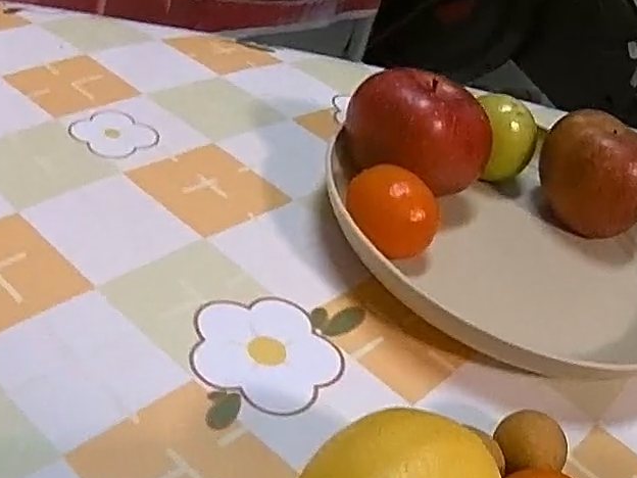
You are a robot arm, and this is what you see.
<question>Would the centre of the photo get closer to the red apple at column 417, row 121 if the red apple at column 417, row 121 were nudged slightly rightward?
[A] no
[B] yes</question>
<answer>A</answer>
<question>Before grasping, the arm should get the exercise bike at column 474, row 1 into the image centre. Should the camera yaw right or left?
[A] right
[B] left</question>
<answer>A</answer>
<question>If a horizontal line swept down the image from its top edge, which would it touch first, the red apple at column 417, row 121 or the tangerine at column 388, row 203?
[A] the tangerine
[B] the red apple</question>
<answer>B</answer>
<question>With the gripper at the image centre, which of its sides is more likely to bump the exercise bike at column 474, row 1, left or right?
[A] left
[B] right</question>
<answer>B</answer>
